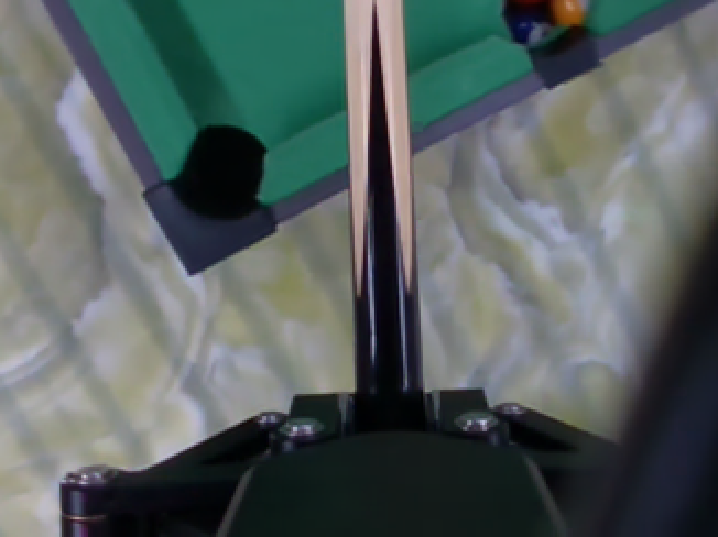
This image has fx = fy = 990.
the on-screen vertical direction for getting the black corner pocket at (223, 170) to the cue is up
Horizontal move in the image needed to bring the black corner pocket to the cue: right.
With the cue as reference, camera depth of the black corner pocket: farther.
